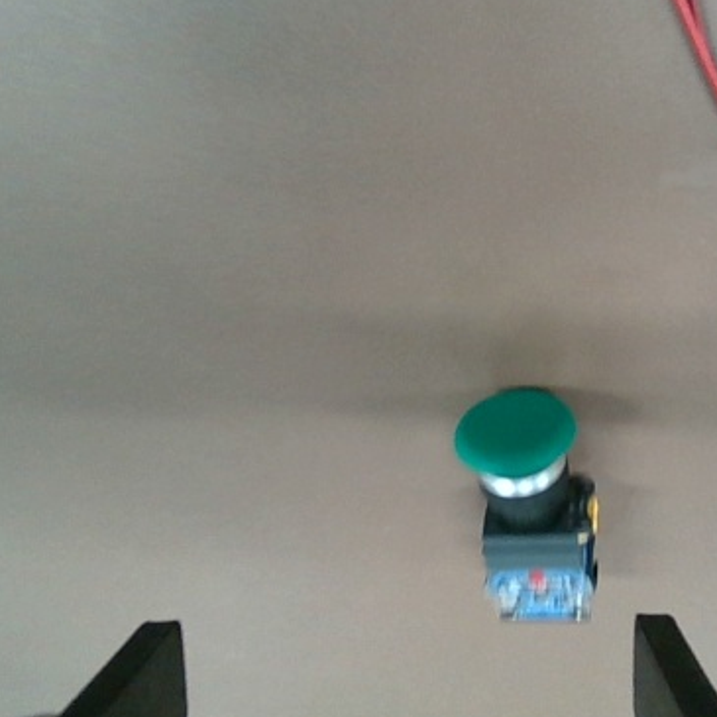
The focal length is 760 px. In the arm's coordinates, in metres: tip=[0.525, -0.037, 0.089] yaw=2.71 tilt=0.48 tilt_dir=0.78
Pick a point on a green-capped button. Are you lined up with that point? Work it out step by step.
Green-capped button: pixel (519, 431)
Going straight down, the gripper lands at: (485, 375)
Gap right in the image: about 0.014 m
Gap up in the image: about -0.006 m
Image right, in the arm's axes = (cos(yaw), sin(yaw)) = (cos(2.71), sin(2.71)) = (-0.908, 0.418)
Image up, in the arm's axes = (-sin(yaw), cos(yaw)) = (-0.418, -0.908)
Move = gap right * image right + gap up * image up = 0.014 * (-0.908, 0.418) + (-0.006) * (-0.418, -0.908) = (-0.010, 0.011) m
Goal = tip + move = (0.525, -0.037) + (-0.010, 0.011) = (0.515, -0.026) m
Length of the move = sqrt((-0.010)^2 + 0.011^2) = 0.015 m
Lined up (within 0.02 m)? 0.015 < 0.02, so yes
